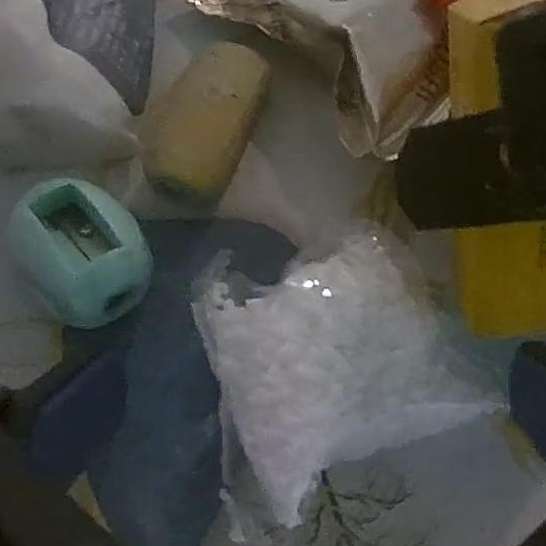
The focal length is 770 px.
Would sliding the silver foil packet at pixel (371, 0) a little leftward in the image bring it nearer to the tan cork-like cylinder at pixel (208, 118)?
Yes.
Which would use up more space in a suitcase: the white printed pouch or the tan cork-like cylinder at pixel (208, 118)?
The white printed pouch.
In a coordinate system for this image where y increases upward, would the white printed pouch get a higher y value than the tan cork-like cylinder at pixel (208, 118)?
Yes.
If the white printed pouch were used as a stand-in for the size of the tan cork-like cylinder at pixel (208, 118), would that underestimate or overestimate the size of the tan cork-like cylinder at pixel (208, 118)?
Overestimate.
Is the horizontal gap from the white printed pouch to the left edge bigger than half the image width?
No.
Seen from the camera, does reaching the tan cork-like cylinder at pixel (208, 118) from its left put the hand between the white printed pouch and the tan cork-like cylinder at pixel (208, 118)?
Yes.
